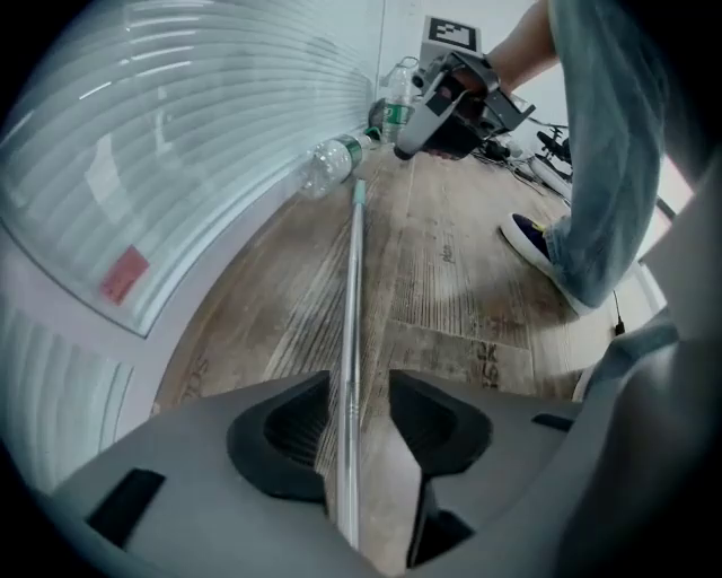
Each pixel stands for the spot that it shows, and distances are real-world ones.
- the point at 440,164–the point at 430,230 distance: 410 millimeters
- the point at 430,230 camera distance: 279 millimeters
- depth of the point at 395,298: 205 millimeters
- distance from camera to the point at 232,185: 187 millimeters
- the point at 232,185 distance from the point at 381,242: 237 millimeters
